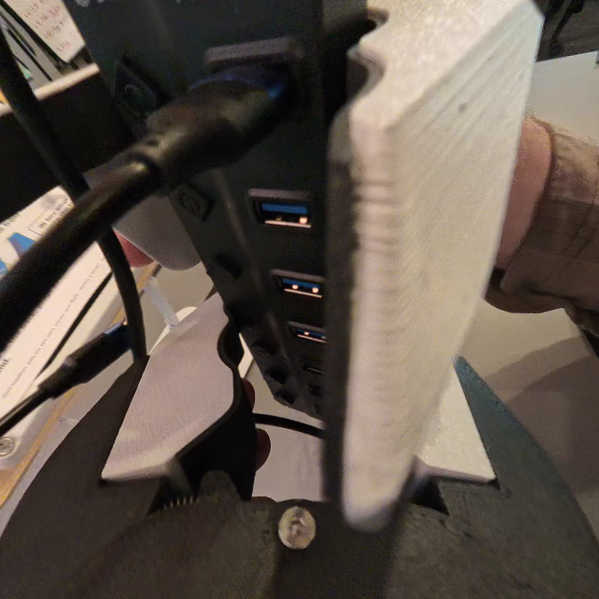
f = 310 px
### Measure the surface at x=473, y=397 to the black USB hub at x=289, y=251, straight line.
5.8cm.

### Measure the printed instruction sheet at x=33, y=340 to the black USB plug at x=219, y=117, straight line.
26.4cm.

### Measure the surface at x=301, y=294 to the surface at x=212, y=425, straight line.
4.0cm.

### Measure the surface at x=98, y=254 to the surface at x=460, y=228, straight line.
28.8cm.

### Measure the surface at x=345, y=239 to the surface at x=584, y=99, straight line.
63.7cm.

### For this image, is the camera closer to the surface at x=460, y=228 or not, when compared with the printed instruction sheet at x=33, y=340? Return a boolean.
True

